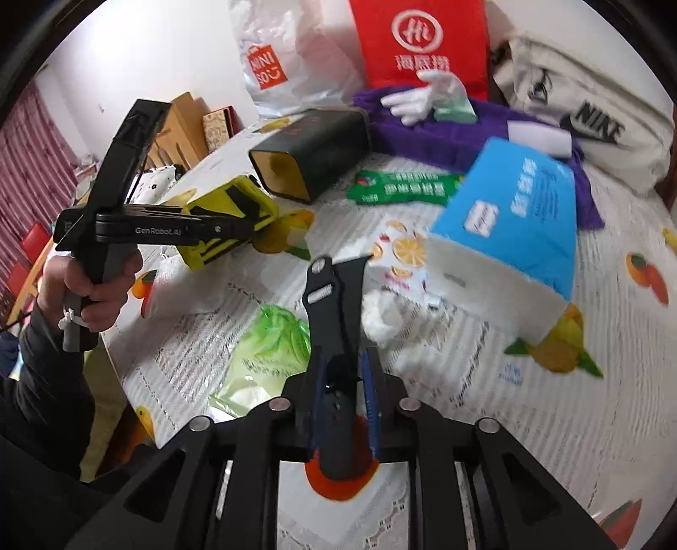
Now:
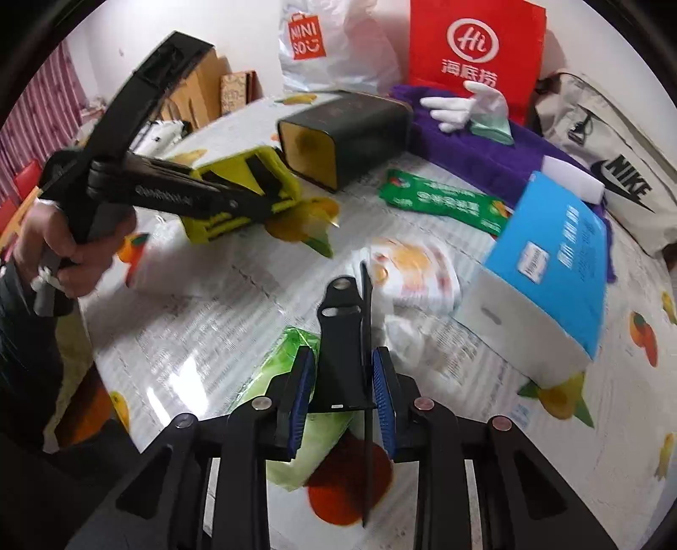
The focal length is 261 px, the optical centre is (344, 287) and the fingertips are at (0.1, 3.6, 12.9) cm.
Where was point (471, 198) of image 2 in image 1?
[436, 179]
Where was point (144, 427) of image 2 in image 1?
[166, 431]
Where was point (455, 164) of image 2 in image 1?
[416, 152]
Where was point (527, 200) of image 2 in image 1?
[479, 165]
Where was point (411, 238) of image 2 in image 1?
[381, 228]
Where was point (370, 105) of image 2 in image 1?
[327, 119]
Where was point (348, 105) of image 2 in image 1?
[307, 123]
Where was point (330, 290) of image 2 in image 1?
[310, 276]
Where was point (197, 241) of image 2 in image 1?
[196, 267]
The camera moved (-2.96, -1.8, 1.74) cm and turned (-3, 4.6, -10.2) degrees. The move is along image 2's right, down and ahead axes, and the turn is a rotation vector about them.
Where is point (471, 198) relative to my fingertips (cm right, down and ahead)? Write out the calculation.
Same point in image 1: (436, 179)
Lens distortion: too large to triangulate
Depth ~ 21.7 cm
Right of the camera ~ 12.1 cm
Down from the camera ~ -8.5 cm
From the fingertips = (right, down, depth) - fingertips = (12.1, -8.5, 21.7) - (0.1, 3.6, 12.9) = (12.0, -12.1, 8.8) cm
Would closing now pinch that exact spot? no
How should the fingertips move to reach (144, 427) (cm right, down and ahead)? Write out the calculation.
Same point in image 1: (166, 431)
Lens distortion: too large to triangulate
Depth ~ 11.7 cm
Right of the camera ~ -13.3 cm
Down from the camera ~ 9.3 cm
From the fingertips = (right, down, depth) - fingertips = (-13.3, 9.3, 11.7) - (0.1, 3.6, 12.9) = (-13.4, 5.7, -1.2) cm
Would closing now pinch that exact spot? no
